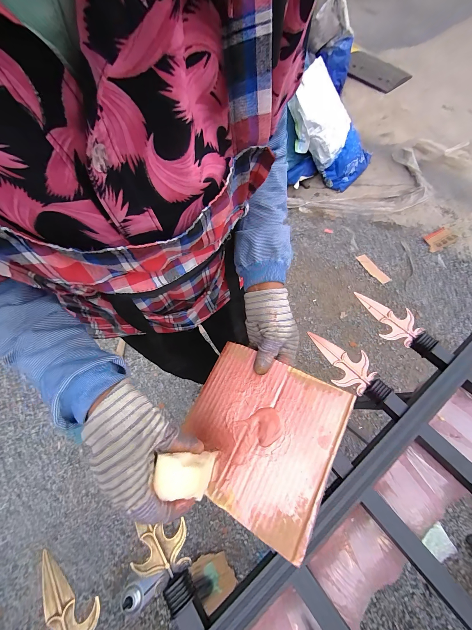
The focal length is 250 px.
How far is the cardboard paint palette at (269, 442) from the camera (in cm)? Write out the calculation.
Edge pixels: (306, 373), (240, 524)
True size ≈ 20.2 cm
Size in the image = √((306 - 240)² + (524 - 373)²) = 165 px
Distance from the camera = focal length · true size / size in the image = 250 · 20.2 / 165 = 30.6 cm
